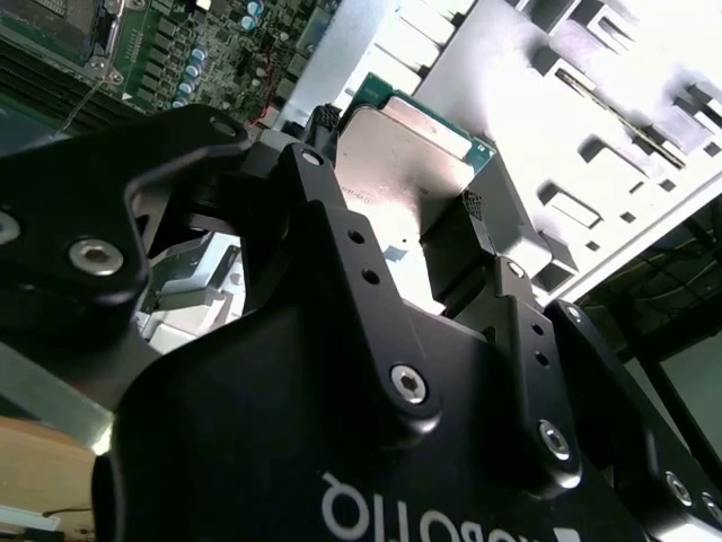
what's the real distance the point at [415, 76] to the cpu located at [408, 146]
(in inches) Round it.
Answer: Approximately 8 inches
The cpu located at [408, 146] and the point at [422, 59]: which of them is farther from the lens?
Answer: The point at [422, 59]
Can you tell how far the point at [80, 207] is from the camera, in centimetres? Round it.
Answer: Approximately 7 centimetres
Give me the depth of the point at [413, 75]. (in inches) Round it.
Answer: Approximately 13 inches
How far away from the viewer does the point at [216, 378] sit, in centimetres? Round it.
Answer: Approximately 6 centimetres
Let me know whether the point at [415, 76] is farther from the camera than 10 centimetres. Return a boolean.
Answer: True
